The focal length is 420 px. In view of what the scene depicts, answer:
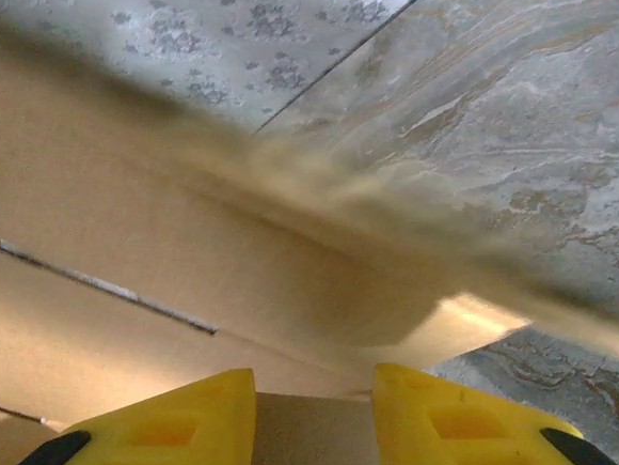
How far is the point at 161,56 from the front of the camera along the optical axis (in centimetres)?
38.3

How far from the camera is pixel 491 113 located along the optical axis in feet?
1.069

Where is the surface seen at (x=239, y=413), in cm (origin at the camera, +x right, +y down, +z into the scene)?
(-1.3, 3.4, 7.7)

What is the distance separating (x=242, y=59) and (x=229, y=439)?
403mm

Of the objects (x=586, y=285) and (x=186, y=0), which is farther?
(x=186, y=0)

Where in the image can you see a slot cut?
(107, 287)

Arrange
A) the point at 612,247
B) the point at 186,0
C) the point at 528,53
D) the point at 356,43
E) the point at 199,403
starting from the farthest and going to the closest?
the point at 356,43, the point at 186,0, the point at 528,53, the point at 612,247, the point at 199,403

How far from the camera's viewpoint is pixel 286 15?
1.208 ft

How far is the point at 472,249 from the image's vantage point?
13.20 inches

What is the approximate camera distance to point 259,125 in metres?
0.538

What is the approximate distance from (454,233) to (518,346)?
0.099 meters

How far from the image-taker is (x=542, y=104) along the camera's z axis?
0.982 feet

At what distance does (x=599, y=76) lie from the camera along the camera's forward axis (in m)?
0.274

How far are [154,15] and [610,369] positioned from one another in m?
0.423

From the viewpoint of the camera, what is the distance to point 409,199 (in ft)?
1.242

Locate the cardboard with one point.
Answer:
(127, 239)

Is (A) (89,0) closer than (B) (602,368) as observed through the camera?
No

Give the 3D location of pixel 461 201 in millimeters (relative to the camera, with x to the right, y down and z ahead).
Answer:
(126, -26, 343)

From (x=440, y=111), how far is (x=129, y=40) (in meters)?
0.275
